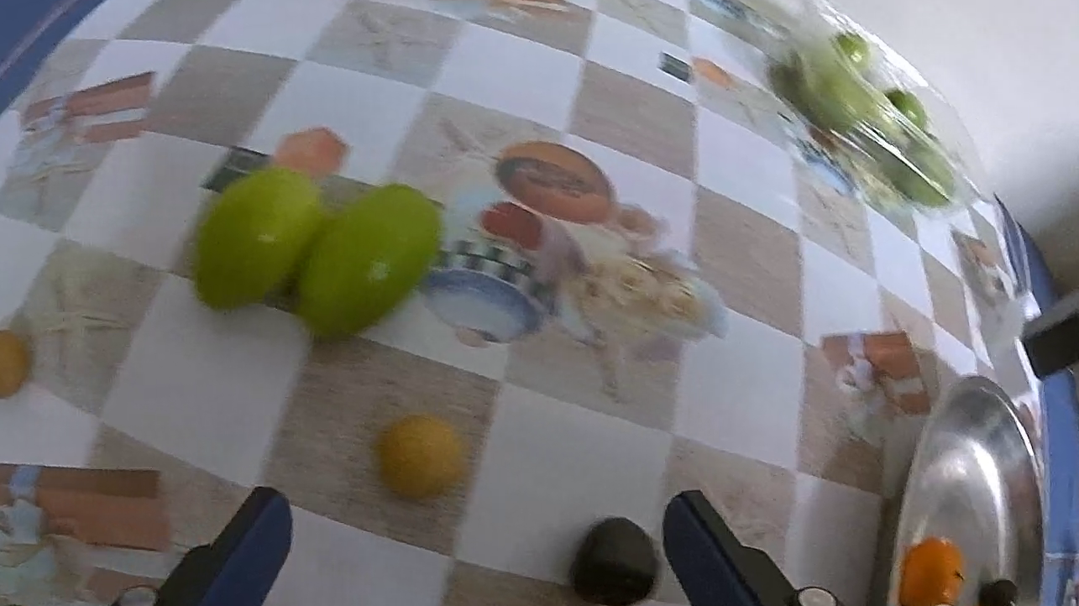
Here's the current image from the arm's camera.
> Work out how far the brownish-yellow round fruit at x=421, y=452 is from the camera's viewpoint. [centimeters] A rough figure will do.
14cm.
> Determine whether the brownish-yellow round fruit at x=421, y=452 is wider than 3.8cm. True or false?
False.
